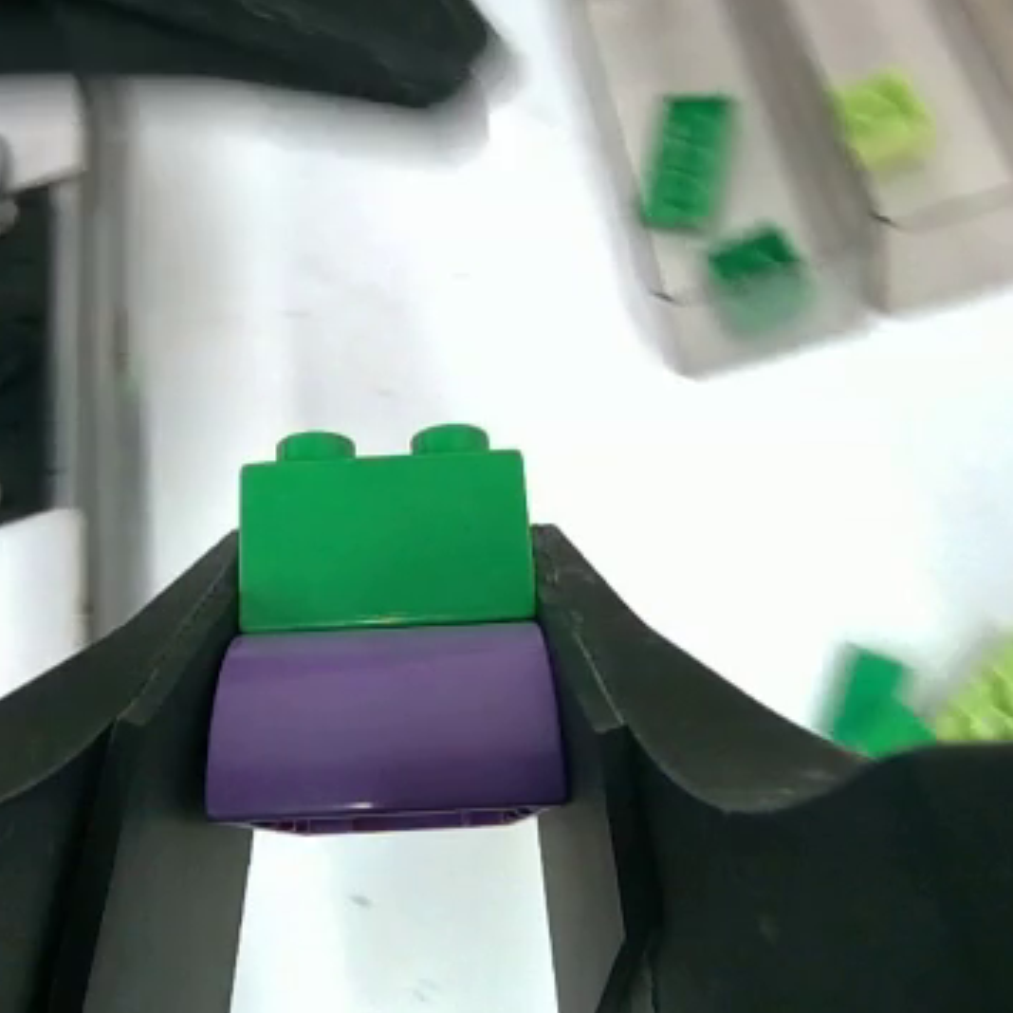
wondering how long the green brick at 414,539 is 3.1 centimetres
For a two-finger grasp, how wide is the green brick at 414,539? 1.9 centimetres
